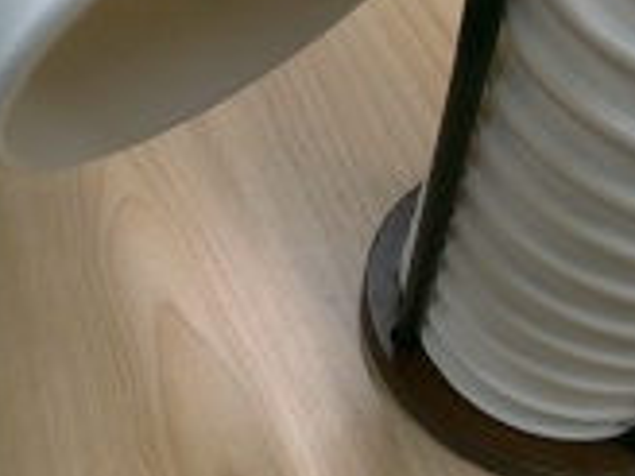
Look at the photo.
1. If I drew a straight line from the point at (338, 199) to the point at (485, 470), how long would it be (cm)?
Roughly 9.8 centimetres.
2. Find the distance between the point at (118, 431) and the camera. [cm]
The depth is 22.0 centimetres.
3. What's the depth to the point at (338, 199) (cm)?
Looks like 27.6 centimetres.
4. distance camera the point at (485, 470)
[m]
That's 0.222 metres.
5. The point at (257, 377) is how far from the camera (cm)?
About 23.4 centimetres.
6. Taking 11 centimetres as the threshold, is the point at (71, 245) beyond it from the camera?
yes
